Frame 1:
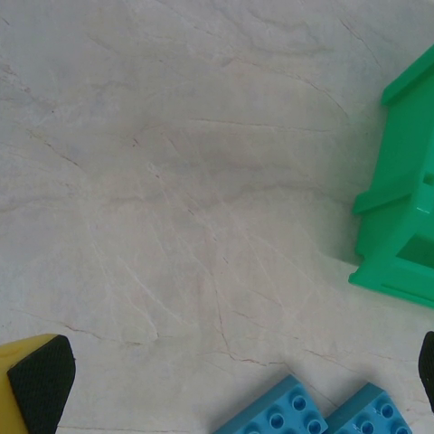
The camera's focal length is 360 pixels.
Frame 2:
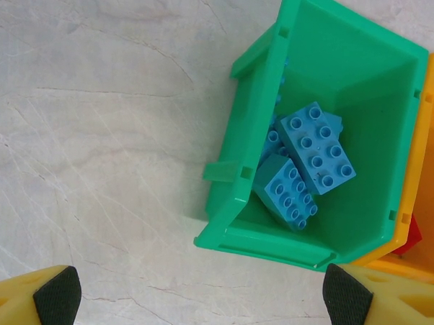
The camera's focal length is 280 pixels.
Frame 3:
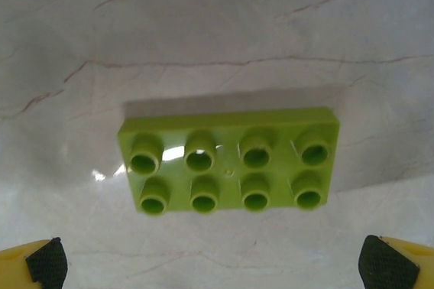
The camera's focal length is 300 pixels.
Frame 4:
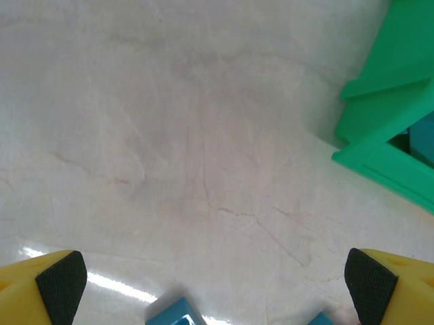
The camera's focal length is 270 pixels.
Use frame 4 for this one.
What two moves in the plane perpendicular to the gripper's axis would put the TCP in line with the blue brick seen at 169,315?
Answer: Move the gripper 29mm left and 95mm down.
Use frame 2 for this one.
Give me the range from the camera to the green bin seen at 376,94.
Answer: Roughly 226mm from the viewpoint.
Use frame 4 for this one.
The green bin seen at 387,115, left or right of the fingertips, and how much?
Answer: Maybe 99mm right.
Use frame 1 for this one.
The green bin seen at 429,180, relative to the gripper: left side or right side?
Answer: From what I can see, right.
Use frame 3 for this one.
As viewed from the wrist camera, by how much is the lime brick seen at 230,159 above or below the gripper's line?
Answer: 28mm up relative to the gripper axis.
